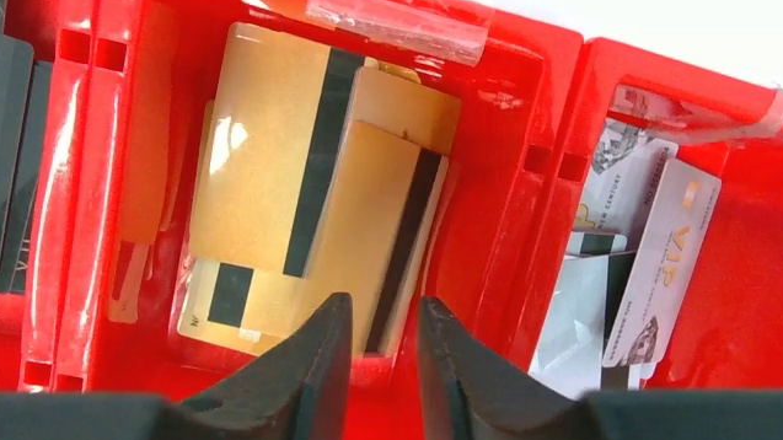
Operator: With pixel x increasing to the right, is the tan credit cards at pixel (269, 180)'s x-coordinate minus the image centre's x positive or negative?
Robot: negative
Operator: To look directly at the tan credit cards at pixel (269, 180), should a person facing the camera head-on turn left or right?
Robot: right
